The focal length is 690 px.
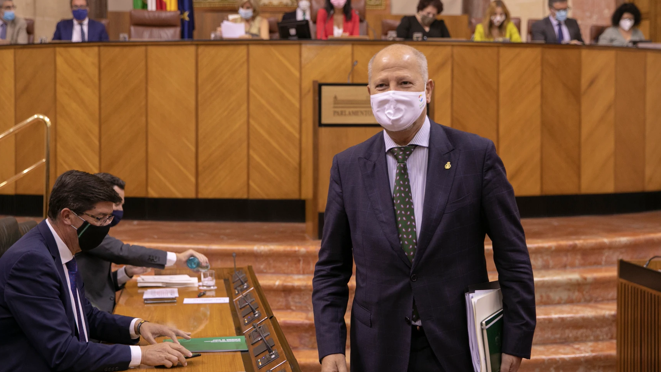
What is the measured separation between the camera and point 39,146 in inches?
257

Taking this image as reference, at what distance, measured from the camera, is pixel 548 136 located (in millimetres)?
6477

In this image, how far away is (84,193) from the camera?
2127 millimetres

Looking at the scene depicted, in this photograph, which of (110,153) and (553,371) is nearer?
(553,371)

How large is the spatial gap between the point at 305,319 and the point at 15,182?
12.7ft

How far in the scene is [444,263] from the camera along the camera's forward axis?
5.82 ft

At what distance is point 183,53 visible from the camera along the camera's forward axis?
20.5ft

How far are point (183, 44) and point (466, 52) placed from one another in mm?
2567

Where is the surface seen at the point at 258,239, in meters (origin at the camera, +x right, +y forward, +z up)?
(-0.56, 5.29, -0.41)

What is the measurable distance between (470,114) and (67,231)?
475 cm

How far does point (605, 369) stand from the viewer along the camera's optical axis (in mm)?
4113

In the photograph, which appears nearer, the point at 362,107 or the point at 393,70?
the point at 393,70

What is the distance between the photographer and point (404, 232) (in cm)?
181

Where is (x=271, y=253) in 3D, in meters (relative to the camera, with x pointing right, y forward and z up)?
(-0.41, 4.80, -0.47)

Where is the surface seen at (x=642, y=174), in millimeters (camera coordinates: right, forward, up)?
(3171, 7011, 118)

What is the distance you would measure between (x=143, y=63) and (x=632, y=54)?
4.73 m

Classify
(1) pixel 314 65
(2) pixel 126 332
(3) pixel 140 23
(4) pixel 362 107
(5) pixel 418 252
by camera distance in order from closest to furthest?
(5) pixel 418 252 → (2) pixel 126 332 → (4) pixel 362 107 → (1) pixel 314 65 → (3) pixel 140 23

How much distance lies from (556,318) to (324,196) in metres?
1.83

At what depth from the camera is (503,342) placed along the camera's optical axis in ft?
5.88

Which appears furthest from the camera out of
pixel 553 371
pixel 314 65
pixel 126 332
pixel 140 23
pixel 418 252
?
pixel 140 23

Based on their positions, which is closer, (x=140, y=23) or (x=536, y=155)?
(x=536, y=155)

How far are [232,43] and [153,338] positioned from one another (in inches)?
172

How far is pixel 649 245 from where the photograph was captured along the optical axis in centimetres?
537
